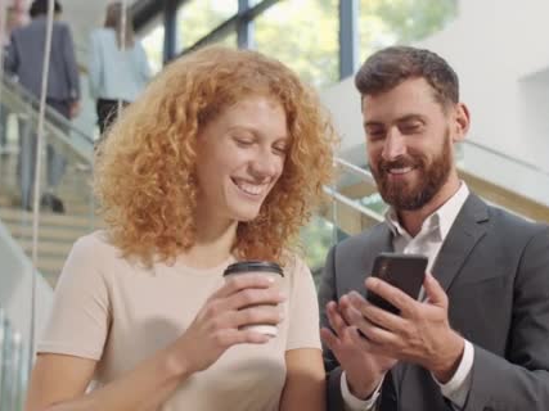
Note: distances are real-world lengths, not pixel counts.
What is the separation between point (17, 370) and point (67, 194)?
3.49 feet

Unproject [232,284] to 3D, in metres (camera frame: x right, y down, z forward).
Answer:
(-0.07, 0.12, 1.46)

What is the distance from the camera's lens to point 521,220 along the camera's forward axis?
2.15 metres

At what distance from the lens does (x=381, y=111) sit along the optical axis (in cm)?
221

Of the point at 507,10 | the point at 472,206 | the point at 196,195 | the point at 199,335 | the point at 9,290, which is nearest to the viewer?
the point at 199,335

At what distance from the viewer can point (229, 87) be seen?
176cm

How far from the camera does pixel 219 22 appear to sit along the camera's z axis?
449 inches

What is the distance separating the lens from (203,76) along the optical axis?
1.78m

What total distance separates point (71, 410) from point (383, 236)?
1.02 meters

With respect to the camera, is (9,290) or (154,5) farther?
(154,5)

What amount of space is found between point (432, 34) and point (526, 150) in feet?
5.36

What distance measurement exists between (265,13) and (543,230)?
871cm

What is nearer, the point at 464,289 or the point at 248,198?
the point at 248,198

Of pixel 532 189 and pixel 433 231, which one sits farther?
pixel 532 189

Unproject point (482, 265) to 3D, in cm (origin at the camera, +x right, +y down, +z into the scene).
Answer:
(47, 13, 206)

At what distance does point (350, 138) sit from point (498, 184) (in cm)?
320

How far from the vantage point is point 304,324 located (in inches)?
71.1

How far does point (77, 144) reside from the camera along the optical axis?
5.44 m

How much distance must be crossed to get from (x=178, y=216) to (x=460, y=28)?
20.5ft

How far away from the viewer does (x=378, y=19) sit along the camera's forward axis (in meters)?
8.91

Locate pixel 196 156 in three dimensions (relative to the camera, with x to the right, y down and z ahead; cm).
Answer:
(-15, -9, 176)

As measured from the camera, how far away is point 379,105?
2.22 meters

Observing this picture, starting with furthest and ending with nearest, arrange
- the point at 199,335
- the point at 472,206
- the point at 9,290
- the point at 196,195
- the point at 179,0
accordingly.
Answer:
the point at 179,0
the point at 9,290
the point at 472,206
the point at 196,195
the point at 199,335
